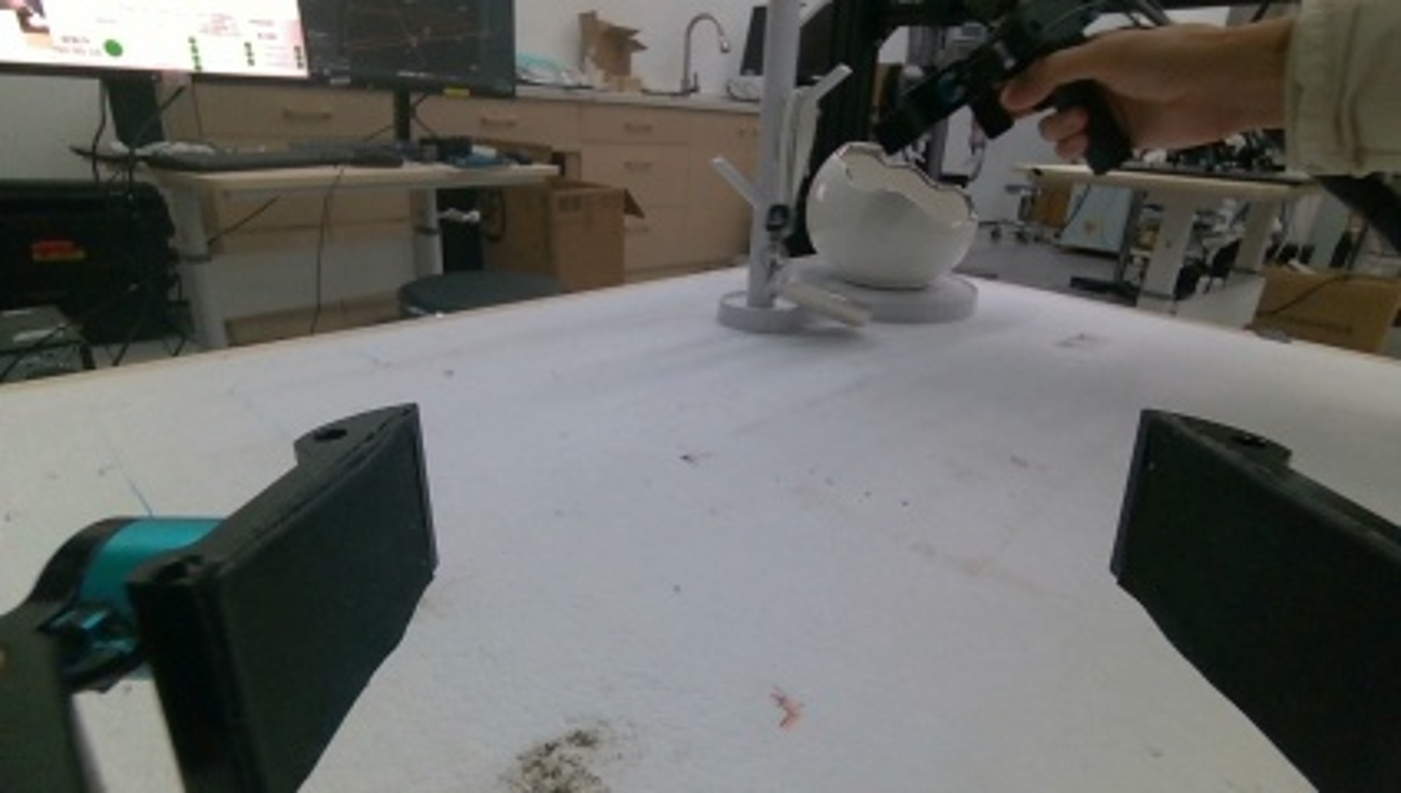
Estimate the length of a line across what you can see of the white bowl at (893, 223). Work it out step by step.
Real size ≈ 10.1 cm
Edge pixels: (855, 283), (915, 168)
Apparent size = √((915 − 855)² + (283 − 168)²) = 130 px
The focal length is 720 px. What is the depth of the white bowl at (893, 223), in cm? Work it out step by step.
Depth = focal length × real size / apparent size = 720 × 10.1 / 130 = 55.9 cm
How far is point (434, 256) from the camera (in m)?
2.028
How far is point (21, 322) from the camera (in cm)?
130.8
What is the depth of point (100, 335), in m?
1.758
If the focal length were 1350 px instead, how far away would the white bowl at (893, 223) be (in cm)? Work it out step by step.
Depth = focal length × real size / apparent size = 1350 × 10.1 / 130 = 104.9 cm
